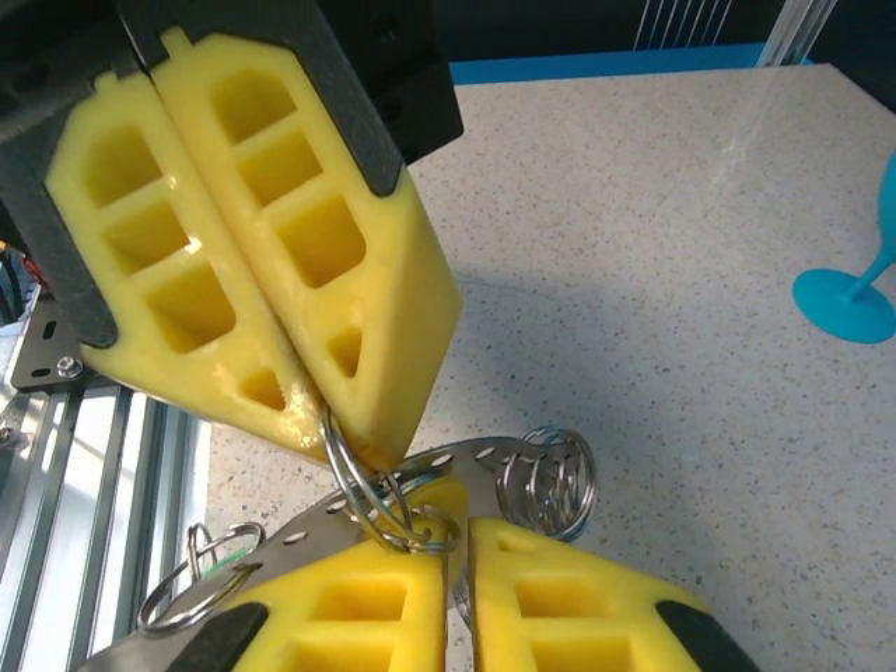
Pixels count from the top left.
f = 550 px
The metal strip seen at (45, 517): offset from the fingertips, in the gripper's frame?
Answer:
Left 22.1 cm, then down 14.2 cm, then forward 15.1 cm
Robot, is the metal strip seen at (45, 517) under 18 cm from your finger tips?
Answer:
No
